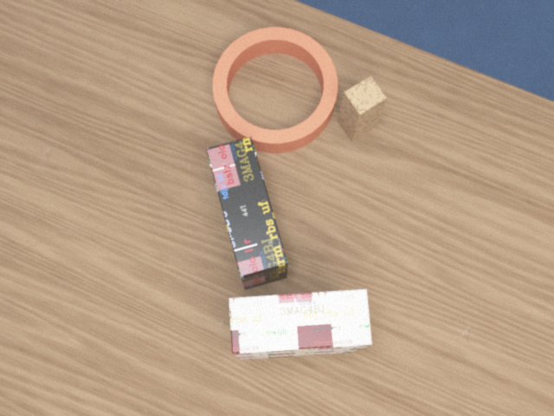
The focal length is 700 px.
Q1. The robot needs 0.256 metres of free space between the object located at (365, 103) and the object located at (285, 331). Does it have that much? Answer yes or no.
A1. No

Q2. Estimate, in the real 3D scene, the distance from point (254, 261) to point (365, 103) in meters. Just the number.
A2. 0.140

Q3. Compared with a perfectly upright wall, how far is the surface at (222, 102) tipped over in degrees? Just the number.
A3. 90

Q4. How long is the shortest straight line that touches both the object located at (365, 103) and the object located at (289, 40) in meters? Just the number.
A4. 0.006

